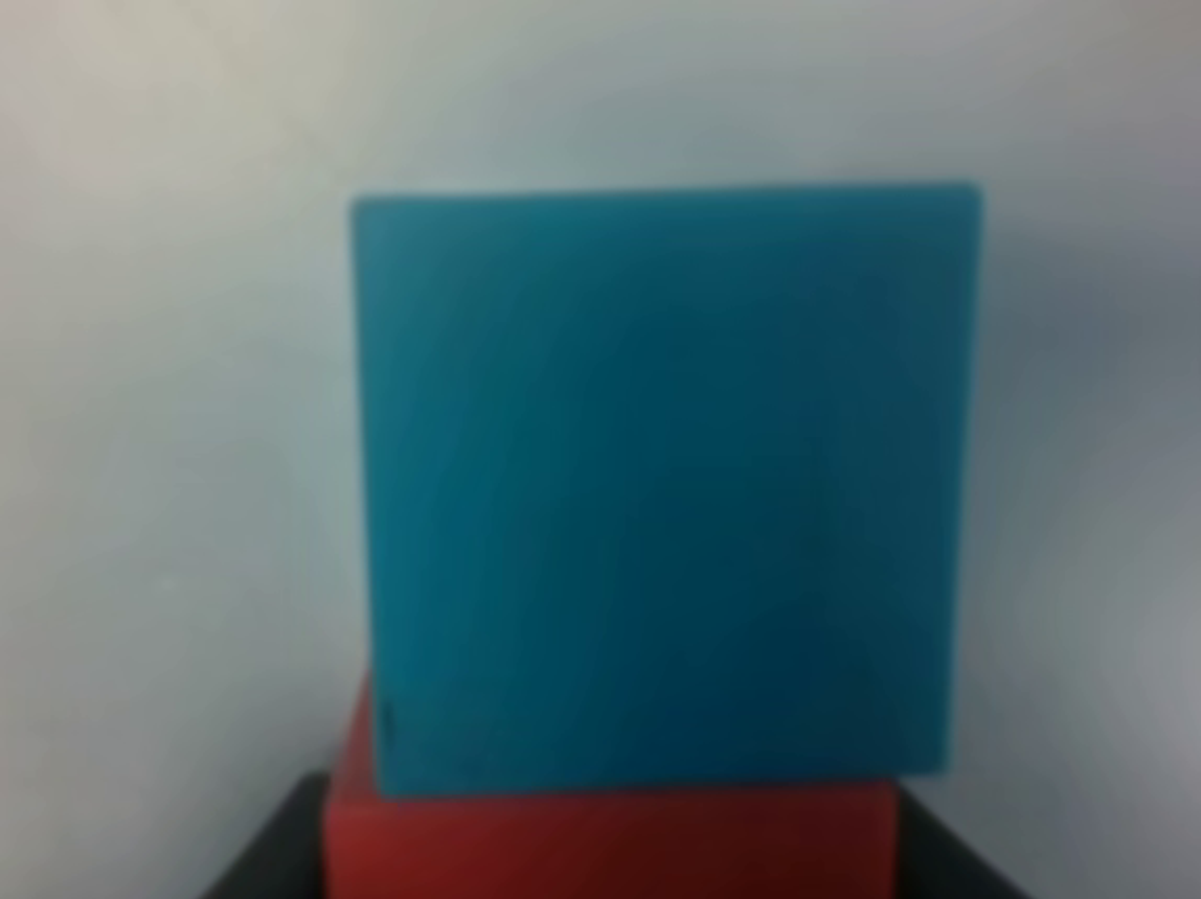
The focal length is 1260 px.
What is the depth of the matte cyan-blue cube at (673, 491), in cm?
9.2
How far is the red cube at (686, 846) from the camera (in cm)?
9.8
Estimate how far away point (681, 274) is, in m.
0.09
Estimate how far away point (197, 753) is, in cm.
12.7
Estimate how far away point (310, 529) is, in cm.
12.3
